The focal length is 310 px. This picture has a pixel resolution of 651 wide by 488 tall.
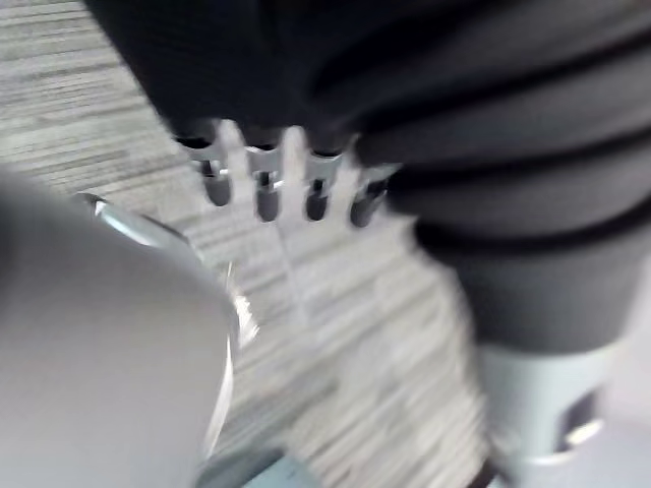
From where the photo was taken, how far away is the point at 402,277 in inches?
32.90

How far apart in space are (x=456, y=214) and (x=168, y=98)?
8.4cm

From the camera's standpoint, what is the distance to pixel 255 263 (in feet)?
2.104

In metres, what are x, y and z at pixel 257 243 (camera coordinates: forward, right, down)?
(0.645, -0.159, -0.022)

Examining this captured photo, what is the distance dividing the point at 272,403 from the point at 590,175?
693mm

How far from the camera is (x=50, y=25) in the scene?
484mm

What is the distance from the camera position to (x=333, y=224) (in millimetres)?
736

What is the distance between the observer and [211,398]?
3.19 inches

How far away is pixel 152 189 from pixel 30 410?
1.891 ft

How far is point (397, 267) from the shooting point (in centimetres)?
82.9

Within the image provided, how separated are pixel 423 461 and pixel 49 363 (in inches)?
39.53

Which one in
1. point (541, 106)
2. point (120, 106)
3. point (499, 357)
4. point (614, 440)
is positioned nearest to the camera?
point (541, 106)

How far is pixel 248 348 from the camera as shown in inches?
24.71

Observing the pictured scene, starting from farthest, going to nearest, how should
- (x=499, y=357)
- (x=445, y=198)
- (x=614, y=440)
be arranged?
(x=614, y=440), (x=499, y=357), (x=445, y=198)

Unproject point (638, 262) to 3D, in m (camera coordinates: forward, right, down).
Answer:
(0.083, 0.083, 0.002)

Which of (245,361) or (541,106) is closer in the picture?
(541,106)

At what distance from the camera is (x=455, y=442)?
909 mm

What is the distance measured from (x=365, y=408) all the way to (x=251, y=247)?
483mm

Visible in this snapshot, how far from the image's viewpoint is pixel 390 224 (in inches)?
32.39

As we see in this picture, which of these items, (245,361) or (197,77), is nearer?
(197,77)

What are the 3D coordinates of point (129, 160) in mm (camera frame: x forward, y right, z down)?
(536, -354, -163)

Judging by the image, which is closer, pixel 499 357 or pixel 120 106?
pixel 499 357
